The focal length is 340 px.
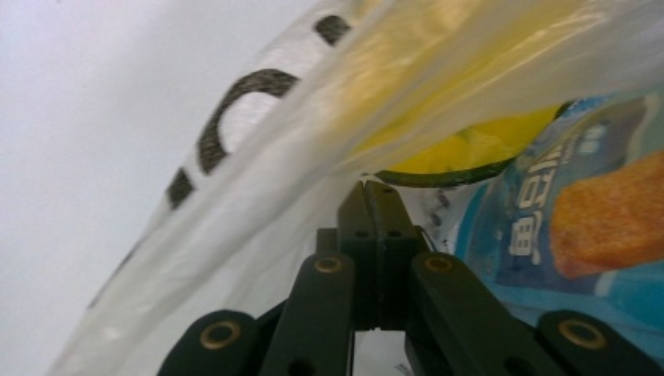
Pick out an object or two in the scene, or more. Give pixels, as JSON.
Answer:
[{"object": "pouch", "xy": [580, 227]}]

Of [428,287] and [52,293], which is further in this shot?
[52,293]

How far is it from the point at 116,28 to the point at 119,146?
0.054 m

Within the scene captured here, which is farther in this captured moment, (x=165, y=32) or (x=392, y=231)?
(x=165, y=32)

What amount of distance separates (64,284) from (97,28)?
112mm

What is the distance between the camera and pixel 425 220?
0.459 ft

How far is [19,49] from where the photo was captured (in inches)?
5.81

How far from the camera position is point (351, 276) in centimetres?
7.0

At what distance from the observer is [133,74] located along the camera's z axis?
0.150 metres

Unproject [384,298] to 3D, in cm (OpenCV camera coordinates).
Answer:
(1.2, 2.6, 8.1)

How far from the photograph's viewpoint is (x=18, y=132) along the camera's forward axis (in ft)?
0.470

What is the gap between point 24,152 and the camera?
14.3 cm

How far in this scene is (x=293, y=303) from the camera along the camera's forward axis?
0.203 feet

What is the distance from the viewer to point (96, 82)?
14.8 cm

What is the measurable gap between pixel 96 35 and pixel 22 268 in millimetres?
104

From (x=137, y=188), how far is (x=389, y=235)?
11.6 centimetres

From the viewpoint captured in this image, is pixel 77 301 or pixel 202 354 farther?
pixel 77 301

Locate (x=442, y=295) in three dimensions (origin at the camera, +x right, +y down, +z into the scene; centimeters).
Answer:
(2.0, 2.0, 6.3)
